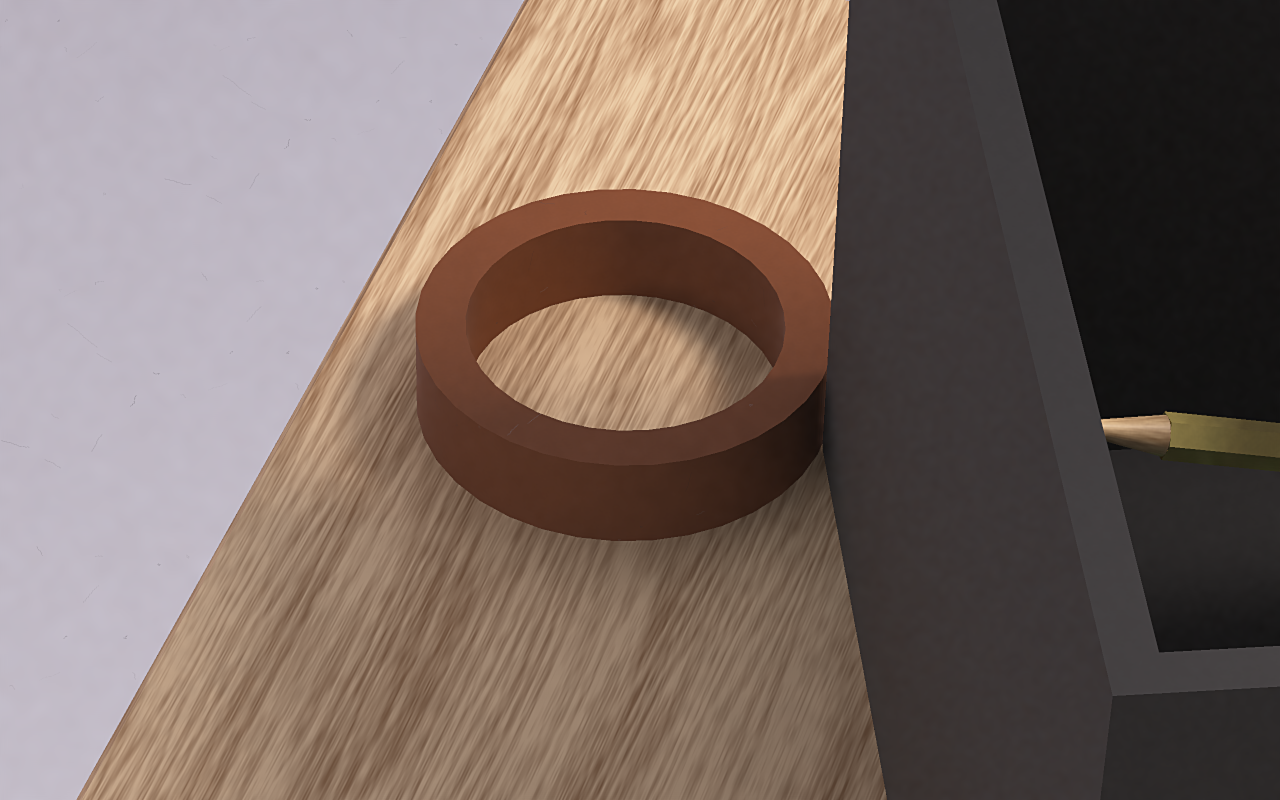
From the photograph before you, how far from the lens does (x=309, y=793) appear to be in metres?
1.07

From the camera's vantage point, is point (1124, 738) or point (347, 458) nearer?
point (1124, 738)

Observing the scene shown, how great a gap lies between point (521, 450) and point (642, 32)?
191 mm

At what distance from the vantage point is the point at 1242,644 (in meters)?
1.10

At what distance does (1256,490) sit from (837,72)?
7.33 inches

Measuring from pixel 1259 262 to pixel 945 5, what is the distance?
212 mm

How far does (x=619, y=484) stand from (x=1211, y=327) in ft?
0.47

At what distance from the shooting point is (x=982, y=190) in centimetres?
89.4

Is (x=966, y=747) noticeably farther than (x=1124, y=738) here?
Yes

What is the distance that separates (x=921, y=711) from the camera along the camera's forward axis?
1.01 m

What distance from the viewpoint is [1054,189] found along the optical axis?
3.595 feet

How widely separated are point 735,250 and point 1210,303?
12.0cm

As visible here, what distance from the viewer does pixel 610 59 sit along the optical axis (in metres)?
1.26

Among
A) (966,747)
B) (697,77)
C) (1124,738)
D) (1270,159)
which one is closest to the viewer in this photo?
(1124,738)

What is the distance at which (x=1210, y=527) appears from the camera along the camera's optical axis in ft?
3.72

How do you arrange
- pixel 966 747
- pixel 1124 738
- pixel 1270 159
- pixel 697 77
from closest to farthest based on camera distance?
pixel 1124 738 < pixel 966 747 < pixel 1270 159 < pixel 697 77

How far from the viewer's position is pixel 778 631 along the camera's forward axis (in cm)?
110.9

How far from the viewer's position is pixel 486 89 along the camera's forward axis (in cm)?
125.5

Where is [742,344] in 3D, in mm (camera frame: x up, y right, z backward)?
(14, 25, -1182)

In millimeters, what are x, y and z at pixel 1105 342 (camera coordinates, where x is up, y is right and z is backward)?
(13, 108, -1129)

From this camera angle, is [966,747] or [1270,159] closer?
[966,747]

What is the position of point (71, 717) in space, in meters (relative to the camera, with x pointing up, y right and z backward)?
(-0.145, -0.259, -2.213)

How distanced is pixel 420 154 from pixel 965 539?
1601 millimetres
